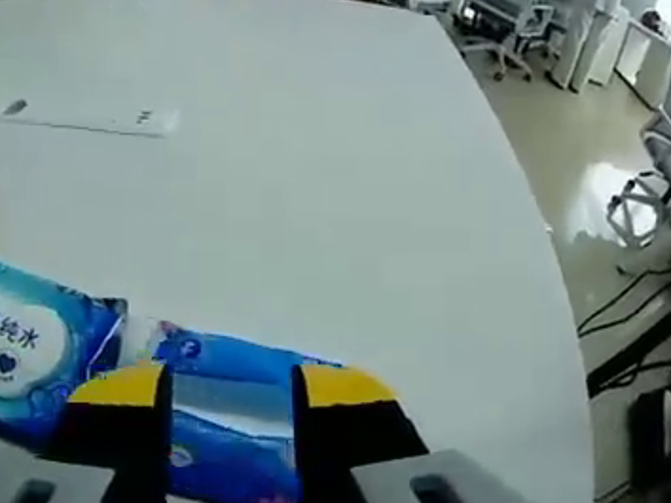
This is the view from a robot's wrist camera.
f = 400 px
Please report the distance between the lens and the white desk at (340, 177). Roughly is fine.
410 millimetres
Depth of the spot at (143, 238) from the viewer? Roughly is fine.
318 millimetres
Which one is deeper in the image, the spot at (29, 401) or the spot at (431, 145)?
the spot at (431, 145)
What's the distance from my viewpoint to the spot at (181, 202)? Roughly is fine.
351 millimetres
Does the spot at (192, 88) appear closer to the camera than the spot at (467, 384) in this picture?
no
